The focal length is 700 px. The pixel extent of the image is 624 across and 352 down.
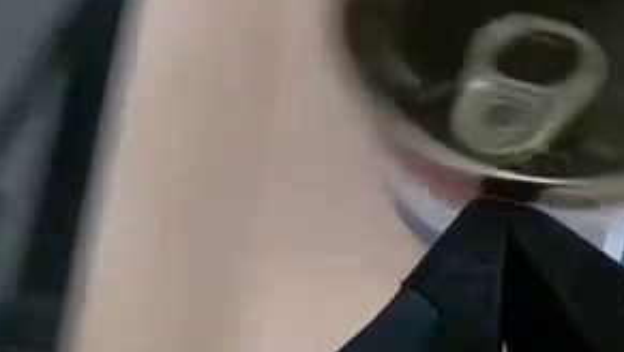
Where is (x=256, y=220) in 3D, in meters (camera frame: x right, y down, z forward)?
(-0.014, 0.011, 0.190)

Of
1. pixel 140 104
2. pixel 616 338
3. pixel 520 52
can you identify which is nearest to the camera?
pixel 616 338

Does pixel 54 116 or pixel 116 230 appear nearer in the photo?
pixel 116 230

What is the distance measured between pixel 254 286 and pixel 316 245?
1.8 centimetres

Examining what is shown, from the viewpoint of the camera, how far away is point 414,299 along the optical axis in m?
0.072

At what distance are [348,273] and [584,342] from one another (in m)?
0.113

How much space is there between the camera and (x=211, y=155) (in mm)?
205

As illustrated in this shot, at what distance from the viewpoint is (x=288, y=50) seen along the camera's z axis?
8.25 inches

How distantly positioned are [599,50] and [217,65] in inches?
5.11

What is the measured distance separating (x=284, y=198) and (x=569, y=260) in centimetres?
11.7

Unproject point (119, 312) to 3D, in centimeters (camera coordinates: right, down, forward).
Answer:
(-4.8, 3.5, 19.5)

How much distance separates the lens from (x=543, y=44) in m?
0.119

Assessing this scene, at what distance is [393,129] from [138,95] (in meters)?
0.128

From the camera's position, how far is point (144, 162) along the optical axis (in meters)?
0.213

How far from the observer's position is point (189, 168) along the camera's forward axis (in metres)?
0.206

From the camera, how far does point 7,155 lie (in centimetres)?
23.0

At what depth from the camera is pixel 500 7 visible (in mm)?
125

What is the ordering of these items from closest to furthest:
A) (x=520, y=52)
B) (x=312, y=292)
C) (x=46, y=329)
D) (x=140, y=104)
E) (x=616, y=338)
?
(x=616, y=338) < (x=520, y=52) < (x=312, y=292) < (x=46, y=329) < (x=140, y=104)

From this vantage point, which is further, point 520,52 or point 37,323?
point 37,323

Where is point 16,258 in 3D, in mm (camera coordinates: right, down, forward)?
(-80, 22, 213)

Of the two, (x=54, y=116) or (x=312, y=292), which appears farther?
(x=54, y=116)

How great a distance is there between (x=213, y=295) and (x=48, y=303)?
0.159 feet

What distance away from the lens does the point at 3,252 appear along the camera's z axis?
213 mm
